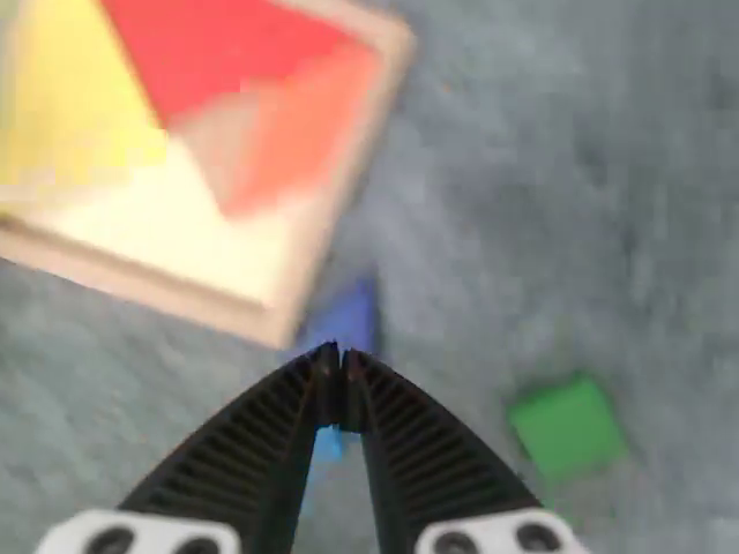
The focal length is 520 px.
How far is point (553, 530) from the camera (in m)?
0.074
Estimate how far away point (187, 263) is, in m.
0.188
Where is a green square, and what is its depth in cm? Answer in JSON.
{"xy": [568, 425], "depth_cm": 20.3}
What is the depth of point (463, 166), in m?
0.183
